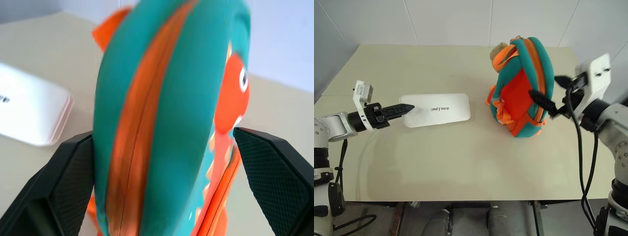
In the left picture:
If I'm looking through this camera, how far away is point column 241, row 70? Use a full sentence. The depth of point column 241, row 70 is 12.4 cm.
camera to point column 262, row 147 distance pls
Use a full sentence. Point column 262, row 147 appears at a camera distance of 7.8 cm.
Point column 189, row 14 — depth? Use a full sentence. Along the camera's viewing axis, point column 189, row 14 is 7.4 cm out.
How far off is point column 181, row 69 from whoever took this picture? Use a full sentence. The camera sees point column 181, row 69 at a depth of 6.8 cm.
